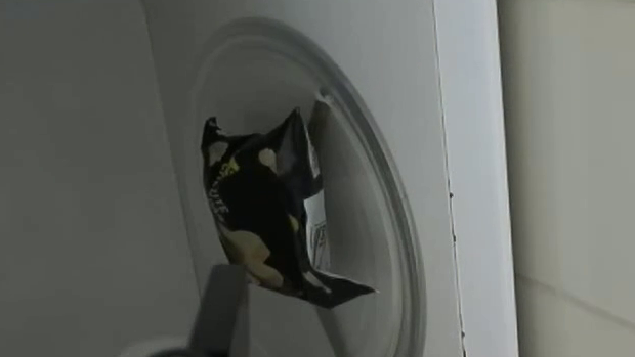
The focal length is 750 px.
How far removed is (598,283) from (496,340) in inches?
2.44

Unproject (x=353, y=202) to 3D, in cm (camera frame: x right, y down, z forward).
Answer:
(2.1, 1.4, 44.7)

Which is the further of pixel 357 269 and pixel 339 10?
pixel 357 269

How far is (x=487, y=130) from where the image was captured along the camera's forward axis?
0.38m

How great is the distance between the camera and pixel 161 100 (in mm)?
657

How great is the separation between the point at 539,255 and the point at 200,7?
0.30m

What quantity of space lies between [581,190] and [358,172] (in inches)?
4.83

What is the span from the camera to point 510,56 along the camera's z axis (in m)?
0.39

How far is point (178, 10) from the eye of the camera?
579mm

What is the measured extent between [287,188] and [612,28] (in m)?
0.18

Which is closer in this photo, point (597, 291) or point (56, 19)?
point (597, 291)

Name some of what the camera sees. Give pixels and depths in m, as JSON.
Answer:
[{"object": "patterned black packet", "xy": [259, 208], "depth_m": 0.438}, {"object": "white boxy microwave", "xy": [469, 95], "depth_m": 0.368}]

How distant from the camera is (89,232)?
63.5 cm

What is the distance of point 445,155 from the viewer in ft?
1.21

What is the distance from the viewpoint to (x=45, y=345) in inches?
24.50

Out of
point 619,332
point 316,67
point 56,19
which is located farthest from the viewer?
point 56,19

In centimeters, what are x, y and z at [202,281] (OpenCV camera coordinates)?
(-10.7, 9.6, 68.9)

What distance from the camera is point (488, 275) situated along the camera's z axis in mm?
393
